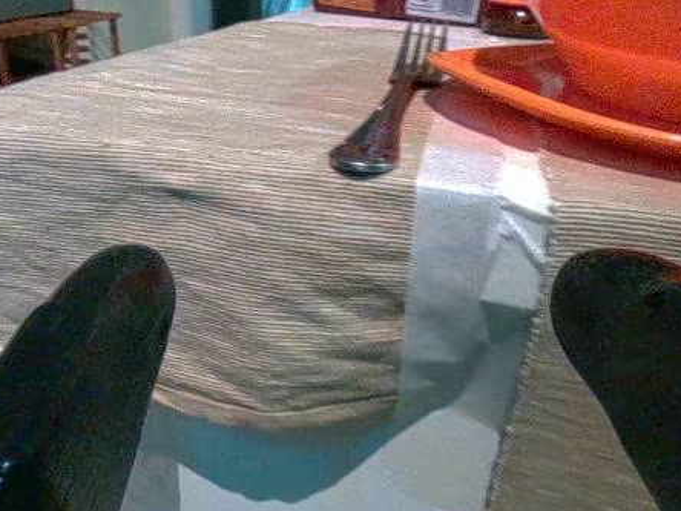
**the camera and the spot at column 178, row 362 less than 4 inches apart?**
Nope

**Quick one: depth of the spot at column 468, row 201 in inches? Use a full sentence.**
The spot at column 468, row 201 sits 6.8 inches from the camera.

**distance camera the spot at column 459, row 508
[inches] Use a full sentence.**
The spot at column 459, row 508 lies at roughly 9.9 inches from the camera.

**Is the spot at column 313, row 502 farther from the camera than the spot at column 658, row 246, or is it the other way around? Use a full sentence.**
Of the spot at column 313, row 502 and the spot at column 658, row 246, the one with the larger depth is the spot at column 313, row 502.

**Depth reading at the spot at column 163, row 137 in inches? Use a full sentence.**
Along the camera's viewing axis, the spot at column 163, row 137 is 7.7 inches out.

